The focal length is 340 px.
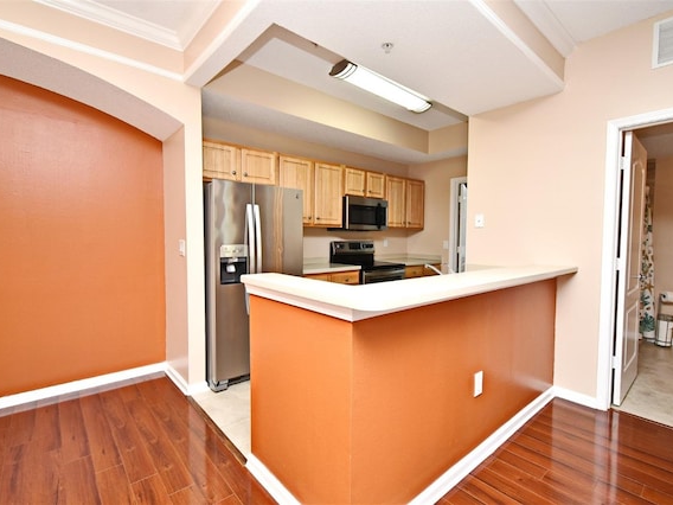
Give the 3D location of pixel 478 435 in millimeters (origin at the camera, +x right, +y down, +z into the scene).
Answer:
(780, 1006, 1866)

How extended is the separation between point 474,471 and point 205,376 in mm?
2048

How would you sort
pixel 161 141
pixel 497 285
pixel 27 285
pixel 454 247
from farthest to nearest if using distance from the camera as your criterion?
pixel 454 247, pixel 161 141, pixel 27 285, pixel 497 285

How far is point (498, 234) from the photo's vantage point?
2938 millimetres

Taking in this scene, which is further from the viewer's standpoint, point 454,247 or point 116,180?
point 454,247

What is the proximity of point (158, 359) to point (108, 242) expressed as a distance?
43.8 inches

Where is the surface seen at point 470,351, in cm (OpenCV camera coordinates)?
(70, 51, 175)

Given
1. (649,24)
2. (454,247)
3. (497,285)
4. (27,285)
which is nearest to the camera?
(497,285)

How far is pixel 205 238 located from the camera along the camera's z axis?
2758 mm

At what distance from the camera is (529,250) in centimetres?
274

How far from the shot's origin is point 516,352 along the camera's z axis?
7.05 ft

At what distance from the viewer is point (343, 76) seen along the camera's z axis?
2636 millimetres

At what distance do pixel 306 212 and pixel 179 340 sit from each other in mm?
1786

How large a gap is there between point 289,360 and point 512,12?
2.22 metres

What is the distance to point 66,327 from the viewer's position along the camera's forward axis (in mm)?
2690

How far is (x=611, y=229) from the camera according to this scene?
2.34 m

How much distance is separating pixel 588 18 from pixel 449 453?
274cm

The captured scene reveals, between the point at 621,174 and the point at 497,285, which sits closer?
the point at 497,285

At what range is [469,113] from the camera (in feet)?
9.93

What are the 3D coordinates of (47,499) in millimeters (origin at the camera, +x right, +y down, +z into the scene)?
(-1337, 1147, 1627)

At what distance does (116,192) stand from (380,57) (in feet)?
7.58

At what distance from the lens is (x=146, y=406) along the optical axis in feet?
8.18

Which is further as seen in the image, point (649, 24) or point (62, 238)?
point (62, 238)
